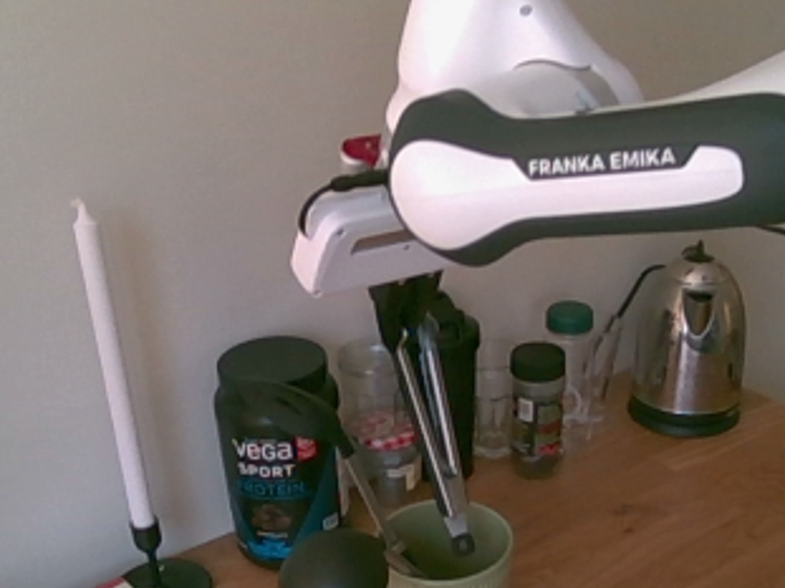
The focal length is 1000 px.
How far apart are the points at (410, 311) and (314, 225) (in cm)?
14.9
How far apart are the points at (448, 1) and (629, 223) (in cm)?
20.2
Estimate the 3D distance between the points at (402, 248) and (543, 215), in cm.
24.0
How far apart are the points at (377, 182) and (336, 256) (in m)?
0.06
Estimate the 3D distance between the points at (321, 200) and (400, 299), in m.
0.14
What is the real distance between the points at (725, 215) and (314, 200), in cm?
31.7
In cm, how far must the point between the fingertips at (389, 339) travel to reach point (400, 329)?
2.3
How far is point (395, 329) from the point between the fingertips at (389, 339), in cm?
2.9
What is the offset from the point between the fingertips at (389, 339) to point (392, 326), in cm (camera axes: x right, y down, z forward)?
0.4, -0.8, -3.2
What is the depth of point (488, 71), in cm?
62.4
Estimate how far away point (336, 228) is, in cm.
70.3
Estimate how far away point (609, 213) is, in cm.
51.2
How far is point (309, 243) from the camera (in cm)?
72.0
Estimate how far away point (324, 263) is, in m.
0.72
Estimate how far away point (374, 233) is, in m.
0.73
